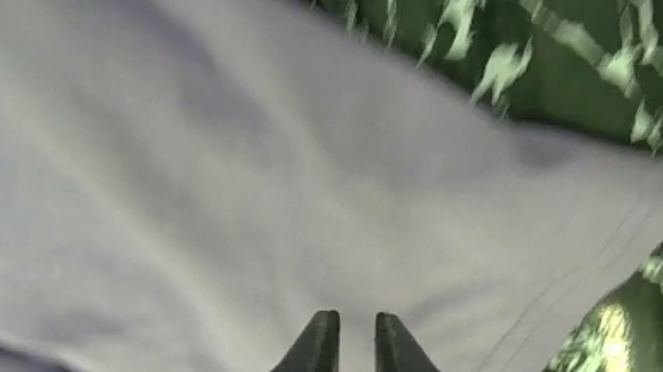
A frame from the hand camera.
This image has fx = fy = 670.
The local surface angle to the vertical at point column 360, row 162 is 70°.
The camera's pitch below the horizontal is 66°.
